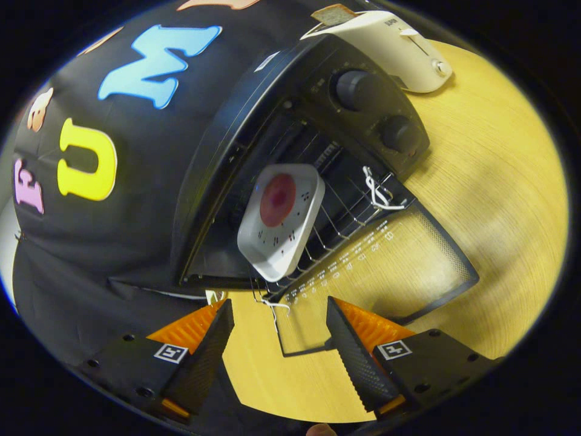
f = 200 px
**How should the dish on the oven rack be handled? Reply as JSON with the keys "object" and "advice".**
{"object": "dish on the oven rack", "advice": "Grip it firmly by the rim, keep it level and lift it clear of the wire rack before pulling it out."}

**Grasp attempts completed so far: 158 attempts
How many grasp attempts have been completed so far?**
So far, 158 grasp attempts have been completed.

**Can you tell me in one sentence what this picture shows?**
A gripper with two orange and black fingers faces an open black toaster oven with a dish on its rack, beside a black cloth with colourful letters.

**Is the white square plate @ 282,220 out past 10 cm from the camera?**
Yes.

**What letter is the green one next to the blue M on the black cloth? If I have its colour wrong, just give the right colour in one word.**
Yellow

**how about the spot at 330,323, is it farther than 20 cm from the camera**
No.

